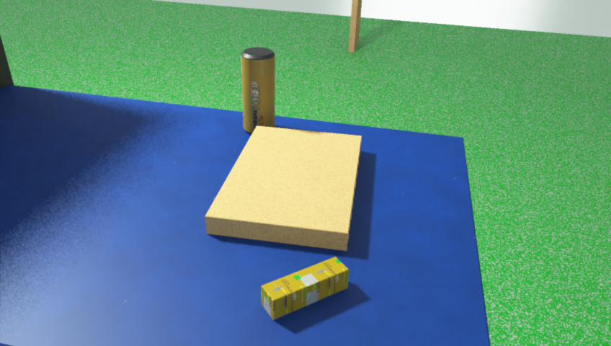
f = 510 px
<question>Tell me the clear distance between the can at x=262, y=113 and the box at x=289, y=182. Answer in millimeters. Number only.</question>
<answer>15</answer>
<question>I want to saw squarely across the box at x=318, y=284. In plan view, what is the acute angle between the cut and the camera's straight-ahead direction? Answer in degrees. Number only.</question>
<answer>32</answer>
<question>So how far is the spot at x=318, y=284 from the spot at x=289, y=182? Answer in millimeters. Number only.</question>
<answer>191</answer>
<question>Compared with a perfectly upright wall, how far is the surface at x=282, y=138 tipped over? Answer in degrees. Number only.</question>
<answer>90</answer>
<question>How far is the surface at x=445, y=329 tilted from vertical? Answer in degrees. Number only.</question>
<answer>90</answer>
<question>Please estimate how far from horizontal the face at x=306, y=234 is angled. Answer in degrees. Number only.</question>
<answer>90</answer>
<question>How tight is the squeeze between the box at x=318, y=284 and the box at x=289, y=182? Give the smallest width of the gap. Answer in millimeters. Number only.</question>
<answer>42</answer>
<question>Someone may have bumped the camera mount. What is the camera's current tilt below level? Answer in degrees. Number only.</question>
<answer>30</answer>
